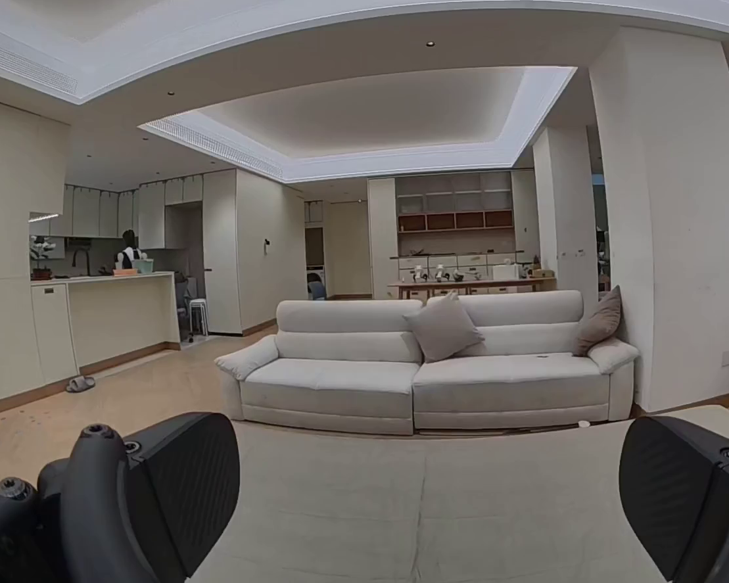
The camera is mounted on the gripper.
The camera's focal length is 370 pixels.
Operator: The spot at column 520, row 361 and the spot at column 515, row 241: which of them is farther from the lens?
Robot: the spot at column 515, row 241
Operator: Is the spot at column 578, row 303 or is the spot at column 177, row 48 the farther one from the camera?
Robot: the spot at column 578, row 303
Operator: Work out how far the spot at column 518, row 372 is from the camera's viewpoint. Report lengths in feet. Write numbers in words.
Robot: seven feet
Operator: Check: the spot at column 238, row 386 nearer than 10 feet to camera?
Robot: yes
